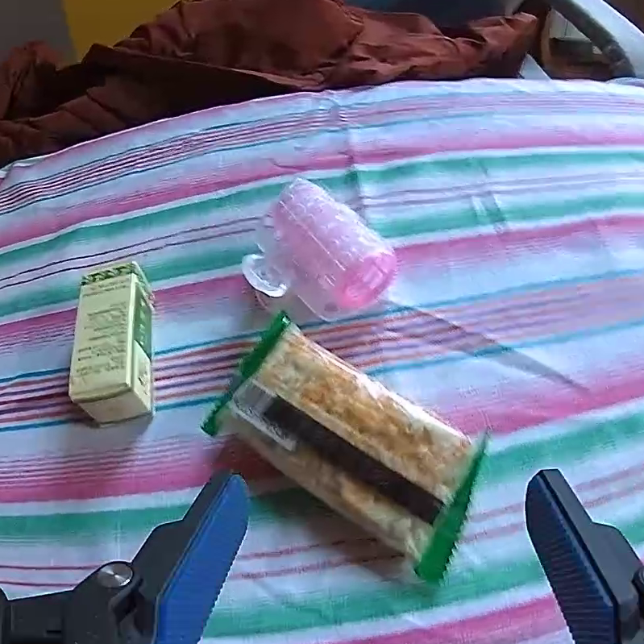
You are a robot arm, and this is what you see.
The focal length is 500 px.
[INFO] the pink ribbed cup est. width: 4.9 cm
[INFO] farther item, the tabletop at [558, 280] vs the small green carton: the tabletop
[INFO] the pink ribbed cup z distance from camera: 21.6 cm
